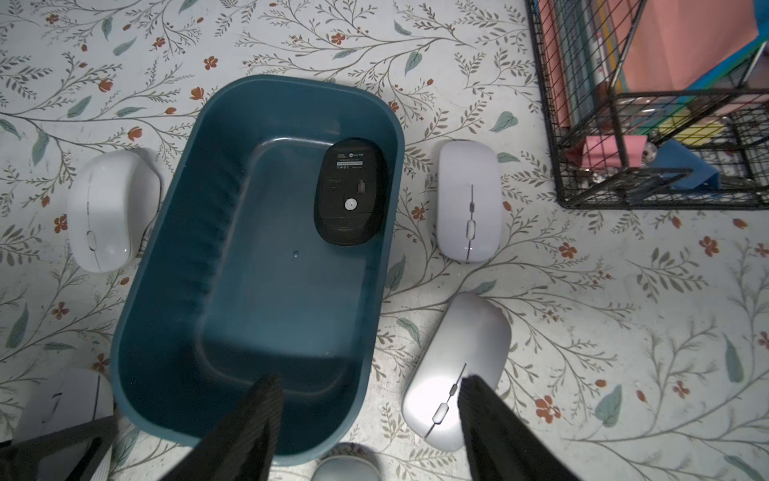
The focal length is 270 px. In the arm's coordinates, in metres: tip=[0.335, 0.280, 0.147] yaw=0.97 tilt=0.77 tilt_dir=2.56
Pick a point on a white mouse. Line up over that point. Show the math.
White mouse: pixel (113, 203)
Going straight down, the gripper lands at: (379, 354)
Gap right in the image ≈ -0.230 m
Gap up in the image ≈ 0.113 m
Image right, in the arm's axes = (cos(yaw), sin(yaw)) = (cos(0.97), sin(0.97)) = (0.565, 0.825)
Image up, in the arm's axes = (-sin(yaw), cos(yaw)) = (-0.825, 0.565)
Move = gap right × image right + gap up × image up = -0.230 × (0.565, 0.825) + 0.113 × (-0.825, 0.565) = (-0.223, -0.126) m
Target = tip + move = (0.335, 0.280) + (-0.223, -0.126) = (0.112, 0.154) m
Distance to move = √((-0.223)² + (-0.126)²) = 0.256 m
Lined up before the move (within 0.02 m)? 0.256 ≥ 0.02, so no
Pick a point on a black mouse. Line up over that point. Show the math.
Black mouse: pixel (351, 191)
Going straight down, the gripper lands at: (379, 354)
Gap right in the image ≈ -0.024 m
Gap up in the image ≈ 0.122 m
Image right, in the arm's axes = (cos(yaw), sin(yaw)) = (cos(0.97), sin(0.97)) = (0.565, 0.825)
Image up, in the arm's axes = (-sin(yaw), cos(yaw)) = (-0.825, 0.565)
Move = gap right × image right + gap up × image up = -0.024 × (0.565, 0.825) + 0.122 × (-0.825, 0.565) = (-0.114, 0.049) m
Target = tip + move = (0.335, 0.280) + (-0.114, 0.049) = (0.221, 0.329) m
Distance to move = √((-0.114)² + 0.049²) = 0.124 m
Lined up before the move (within 0.02 m)? 0.124 ≥ 0.02, so no
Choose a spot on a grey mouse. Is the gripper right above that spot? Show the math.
Grey mouse: pixel (468, 346)
Going straight down, the gripper lands at: (379, 354)
Gap right in the image ≈ 0.068 m
Gap up in the image ≈ 0.008 m
Image right, in the arm's axes = (cos(yaw), sin(yaw)) = (cos(0.97), sin(0.97)) = (0.565, 0.825)
Image up, in the arm's axes = (-sin(yaw), cos(yaw)) = (-0.825, 0.565)
Move = gap right × image right + gap up × image up = 0.068 × (0.565, 0.825) + 0.008 × (-0.825, 0.565) = (0.032, 0.061) m
Target = tip + move = (0.335, 0.280) + (0.032, 0.061) = (0.367, 0.341) m
Distance to move = √(0.032² + 0.061²) = 0.069 m
Lined up (within 0.02 m)? 0.069 ≥ 0.02, so no
